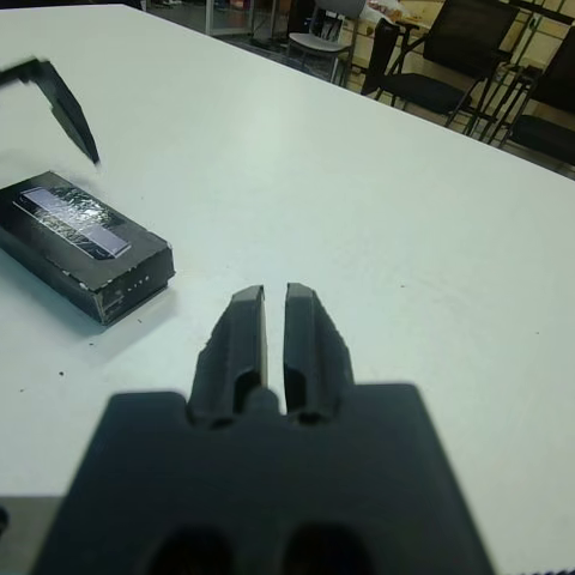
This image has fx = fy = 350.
What would you say the width of the box @ column 108, row 264 is?
Probably around 6.0 cm.
Depth estimate for the box @ column 108, row 264, please.
I'd estimate 19.5 cm.
